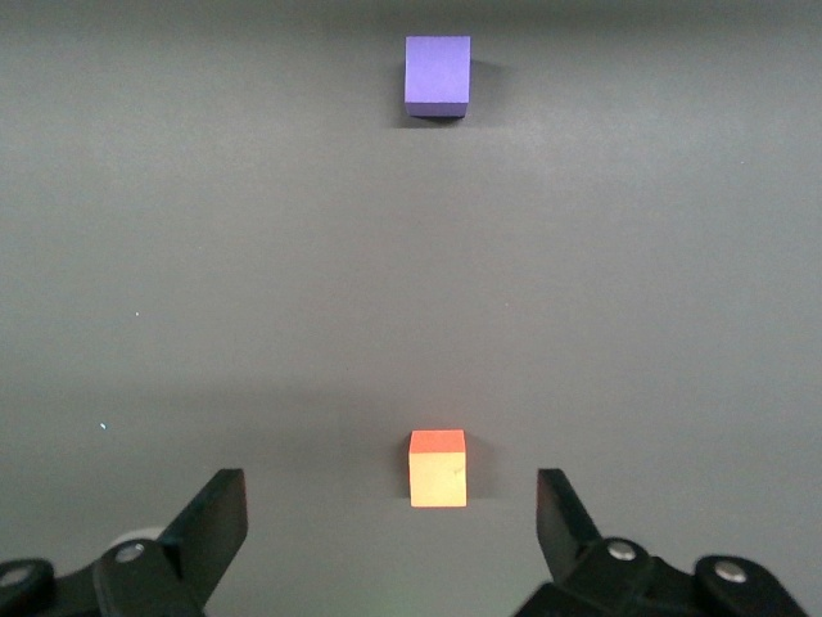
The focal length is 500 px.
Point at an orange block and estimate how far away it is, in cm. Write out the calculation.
Location: (437, 469)
Opposite edges: (437, 429), (437, 508)
Size in the image = 508 − 429 = 79 px
Real size ≈ 8.4 cm
Depth = focal length × real size / size in the image = 500 × 8.4 / 79 = 53.2 cm
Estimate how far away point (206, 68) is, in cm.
53.0
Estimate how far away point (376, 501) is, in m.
0.599
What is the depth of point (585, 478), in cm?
58.0
